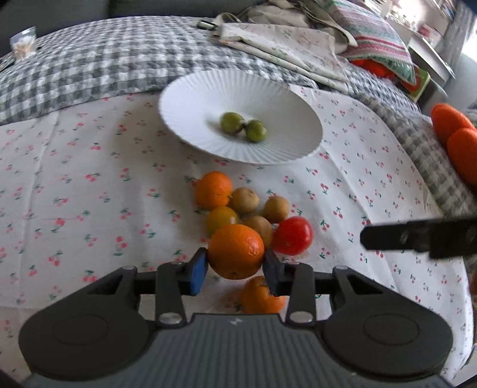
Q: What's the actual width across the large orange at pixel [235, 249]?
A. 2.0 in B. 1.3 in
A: B
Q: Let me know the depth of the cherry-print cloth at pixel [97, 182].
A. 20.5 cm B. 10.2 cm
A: A
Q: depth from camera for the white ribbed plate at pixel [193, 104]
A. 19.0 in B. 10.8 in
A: B
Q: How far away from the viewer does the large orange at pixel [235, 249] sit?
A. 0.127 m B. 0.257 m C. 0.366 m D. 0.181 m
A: A
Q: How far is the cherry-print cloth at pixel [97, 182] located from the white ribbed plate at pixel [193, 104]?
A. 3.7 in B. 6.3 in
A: B
